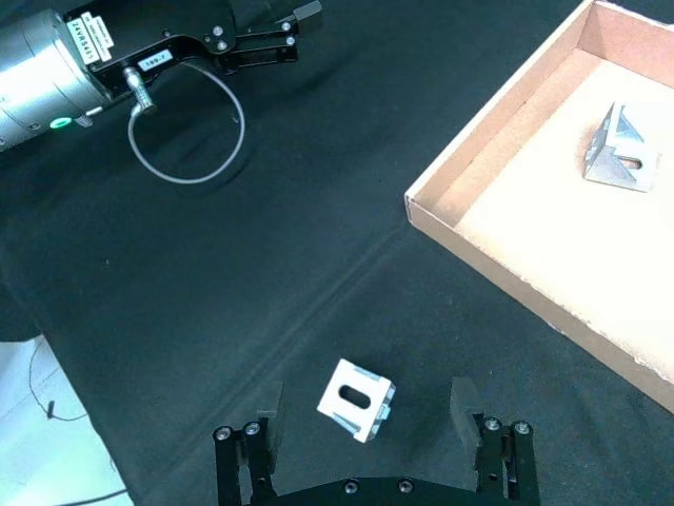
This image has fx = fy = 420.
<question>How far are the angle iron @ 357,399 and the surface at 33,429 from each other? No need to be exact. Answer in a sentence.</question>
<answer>Taking depth into account, the angle iron @ 357,399 and the surface at 33,429 are 12 inches apart.</answer>
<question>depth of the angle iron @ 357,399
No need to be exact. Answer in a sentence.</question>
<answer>The image puts the angle iron @ 357,399 at a depth of 10 inches.</answer>
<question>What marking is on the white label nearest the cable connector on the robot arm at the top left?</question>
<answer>Small black lettering</answer>
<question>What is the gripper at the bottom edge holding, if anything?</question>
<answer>The gripper at the bottom edge isn't holding anything.</answer>
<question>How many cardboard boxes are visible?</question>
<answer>One</answer>
